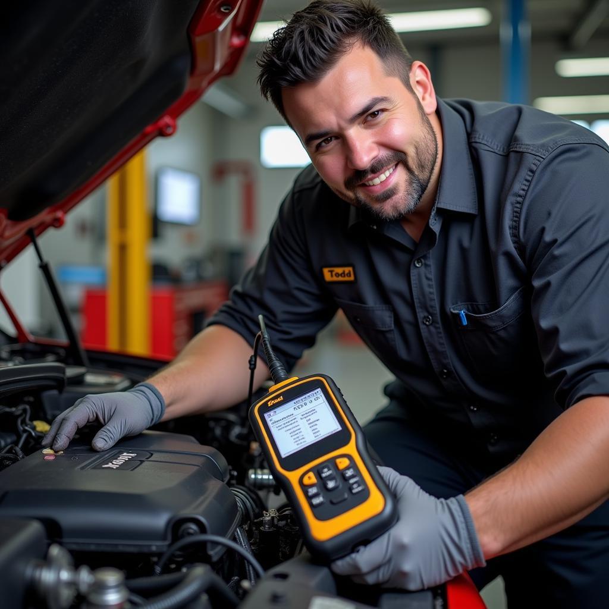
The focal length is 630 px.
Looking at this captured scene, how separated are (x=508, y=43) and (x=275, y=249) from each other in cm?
350

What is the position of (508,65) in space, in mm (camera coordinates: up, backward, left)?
(1550, -4074, -1322)

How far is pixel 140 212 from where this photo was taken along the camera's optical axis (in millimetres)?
4418

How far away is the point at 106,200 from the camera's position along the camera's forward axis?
6.99m

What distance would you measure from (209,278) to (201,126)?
124 inches

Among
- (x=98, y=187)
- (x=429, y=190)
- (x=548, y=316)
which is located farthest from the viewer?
(x=98, y=187)

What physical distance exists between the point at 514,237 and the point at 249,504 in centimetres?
60

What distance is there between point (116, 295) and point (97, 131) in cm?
347

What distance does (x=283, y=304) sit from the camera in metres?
1.40

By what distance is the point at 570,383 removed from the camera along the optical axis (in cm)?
89

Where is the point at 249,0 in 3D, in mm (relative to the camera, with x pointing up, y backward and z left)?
(557, -1149, 101)

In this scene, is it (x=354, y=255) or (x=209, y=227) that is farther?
(x=209, y=227)

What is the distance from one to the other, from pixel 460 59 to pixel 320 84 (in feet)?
26.1

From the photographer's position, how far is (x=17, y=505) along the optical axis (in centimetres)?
68

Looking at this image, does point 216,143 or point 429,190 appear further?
point 216,143

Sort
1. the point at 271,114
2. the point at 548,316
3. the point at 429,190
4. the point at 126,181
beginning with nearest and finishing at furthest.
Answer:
the point at 548,316 → the point at 429,190 → the point at 126,181 → the point at 271,114

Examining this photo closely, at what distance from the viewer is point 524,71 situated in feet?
13.5

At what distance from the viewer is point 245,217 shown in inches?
371

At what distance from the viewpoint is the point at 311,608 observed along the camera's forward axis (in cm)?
56

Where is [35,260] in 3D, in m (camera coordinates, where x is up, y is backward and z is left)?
(0.32, -4.56, 1.95)

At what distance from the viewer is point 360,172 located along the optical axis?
3.59ft

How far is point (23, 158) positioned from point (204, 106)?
8.65m

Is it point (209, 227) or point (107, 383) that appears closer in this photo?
point (107, 383)
